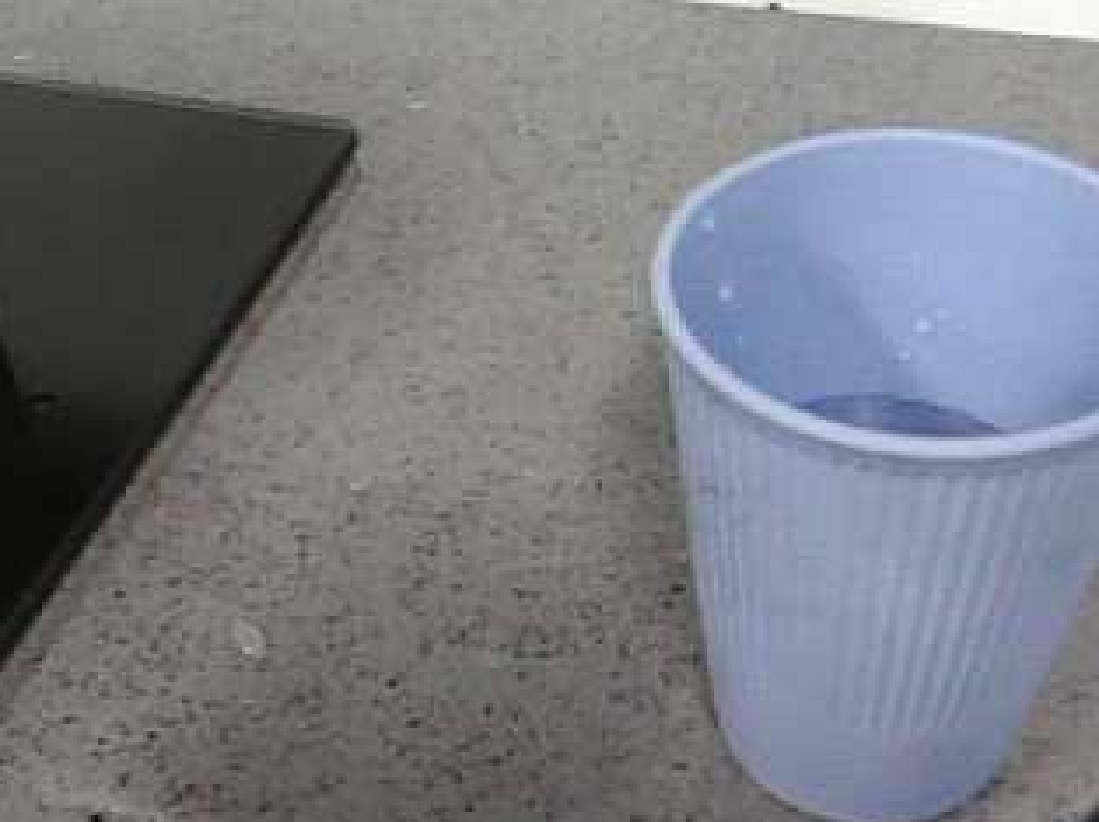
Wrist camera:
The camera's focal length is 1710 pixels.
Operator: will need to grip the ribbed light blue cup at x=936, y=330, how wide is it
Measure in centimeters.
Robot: 7.3
